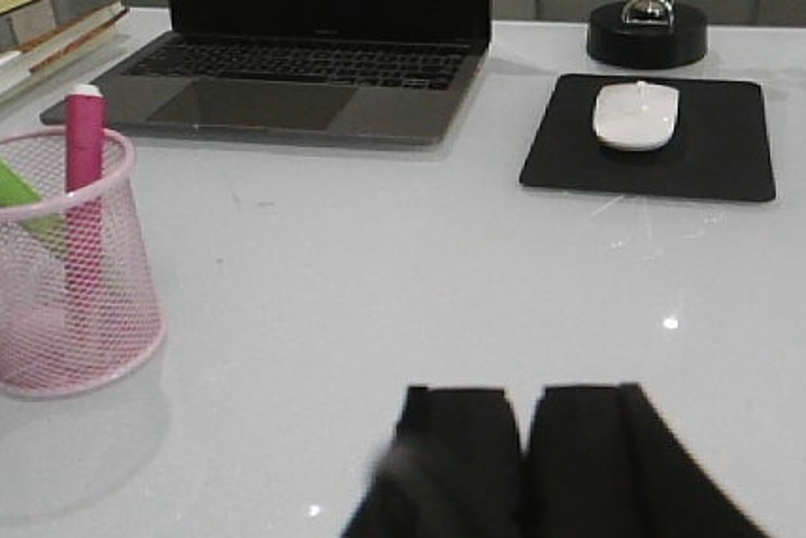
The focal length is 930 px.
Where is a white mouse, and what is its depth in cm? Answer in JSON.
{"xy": [635, 112], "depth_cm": 65.5}
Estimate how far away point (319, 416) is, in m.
0.41
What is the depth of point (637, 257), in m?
0.53
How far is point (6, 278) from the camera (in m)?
0.40
